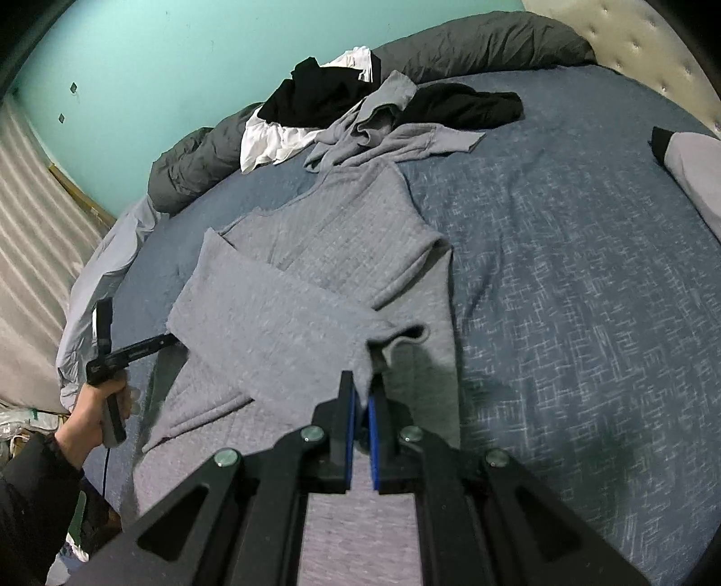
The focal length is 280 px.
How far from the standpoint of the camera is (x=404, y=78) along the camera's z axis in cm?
53.5

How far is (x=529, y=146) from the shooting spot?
30.1 cm

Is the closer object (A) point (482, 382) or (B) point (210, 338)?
(A) point (482, 382)

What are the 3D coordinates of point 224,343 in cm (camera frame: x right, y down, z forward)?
(-17.1, 4.2, 31.9)

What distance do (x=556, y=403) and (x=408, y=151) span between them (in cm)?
41.3

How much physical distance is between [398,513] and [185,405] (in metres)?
0.297

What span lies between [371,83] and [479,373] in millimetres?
762

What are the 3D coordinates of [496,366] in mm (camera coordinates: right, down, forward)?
(104, 42, 190)

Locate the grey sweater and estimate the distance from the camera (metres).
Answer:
[325, 253], 0.328 metres

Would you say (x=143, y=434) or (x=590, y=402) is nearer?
(x=590, y=402)

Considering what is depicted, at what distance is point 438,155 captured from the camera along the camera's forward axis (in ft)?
1.255

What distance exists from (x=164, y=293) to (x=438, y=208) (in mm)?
608

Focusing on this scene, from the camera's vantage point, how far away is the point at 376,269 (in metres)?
0.277

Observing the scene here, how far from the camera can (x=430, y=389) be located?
0.636 feet

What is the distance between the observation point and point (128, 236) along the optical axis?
3.202 feet

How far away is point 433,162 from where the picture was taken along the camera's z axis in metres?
0.368

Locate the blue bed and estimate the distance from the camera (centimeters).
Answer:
[563,280], 19.5 centimeters

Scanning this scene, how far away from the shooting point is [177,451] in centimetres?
26.5
